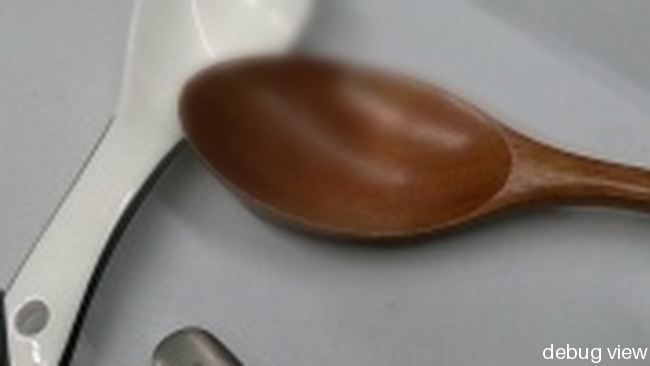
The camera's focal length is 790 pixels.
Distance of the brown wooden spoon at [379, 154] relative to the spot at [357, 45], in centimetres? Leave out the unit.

4.9

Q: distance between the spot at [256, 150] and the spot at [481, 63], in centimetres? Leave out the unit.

6.5

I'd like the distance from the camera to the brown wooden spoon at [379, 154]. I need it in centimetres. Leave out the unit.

15.6

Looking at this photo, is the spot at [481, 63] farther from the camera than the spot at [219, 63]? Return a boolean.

true

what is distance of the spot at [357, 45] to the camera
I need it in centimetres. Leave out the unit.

19.6

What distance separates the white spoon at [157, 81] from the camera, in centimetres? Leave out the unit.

17.2

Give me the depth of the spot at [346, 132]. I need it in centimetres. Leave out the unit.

15.8

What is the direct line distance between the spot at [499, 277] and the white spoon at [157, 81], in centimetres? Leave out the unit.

8.3

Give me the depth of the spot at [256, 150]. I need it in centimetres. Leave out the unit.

15.3

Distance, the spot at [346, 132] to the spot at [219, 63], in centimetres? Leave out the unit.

2.9

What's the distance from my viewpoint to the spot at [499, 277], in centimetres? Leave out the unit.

14.8

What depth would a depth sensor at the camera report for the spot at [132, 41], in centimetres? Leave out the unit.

18.2

